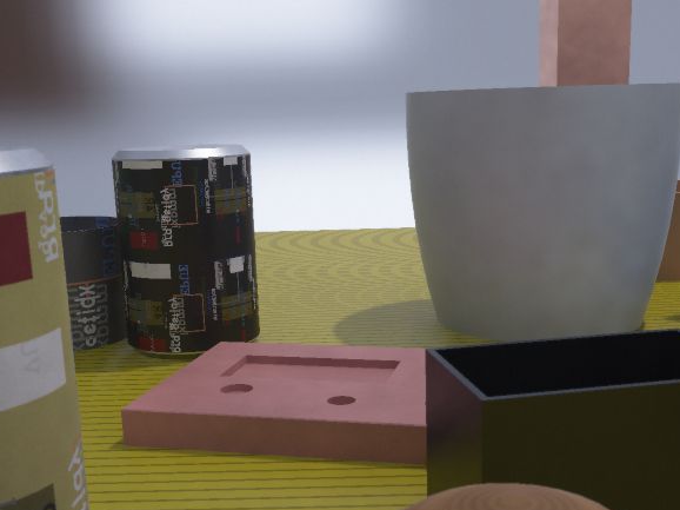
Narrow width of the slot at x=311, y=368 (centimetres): 3.4
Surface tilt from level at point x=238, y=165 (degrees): 90
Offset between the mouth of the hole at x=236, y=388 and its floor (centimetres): 0.3
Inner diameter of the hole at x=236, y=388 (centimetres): 1.4
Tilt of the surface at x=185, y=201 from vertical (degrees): 0
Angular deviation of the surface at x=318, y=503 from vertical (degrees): 90
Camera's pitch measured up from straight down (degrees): 81
